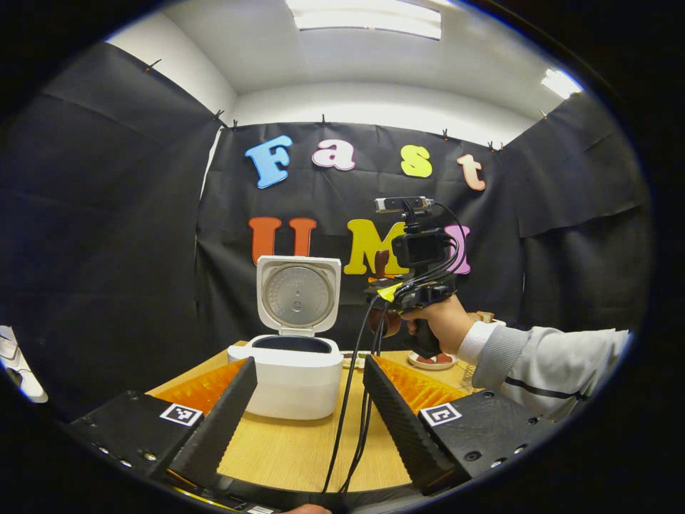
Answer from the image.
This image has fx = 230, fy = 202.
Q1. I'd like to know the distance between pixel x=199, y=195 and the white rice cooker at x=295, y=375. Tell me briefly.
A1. They're about 103.1 cm apart.

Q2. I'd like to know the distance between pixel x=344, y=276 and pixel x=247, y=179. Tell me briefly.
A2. They're about 73.5 cm apart.

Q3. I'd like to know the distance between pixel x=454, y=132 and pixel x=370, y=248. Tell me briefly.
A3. They're about 103.8 cm apart.

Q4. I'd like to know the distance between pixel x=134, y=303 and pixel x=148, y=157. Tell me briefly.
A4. They're about 65.6 cm apart.

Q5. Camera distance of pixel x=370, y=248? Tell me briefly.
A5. Looks like 104.7 cm.

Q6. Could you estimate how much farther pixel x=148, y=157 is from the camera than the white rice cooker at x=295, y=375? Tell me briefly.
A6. Pixel x=148, y=157 sits 23.6 cm further back.

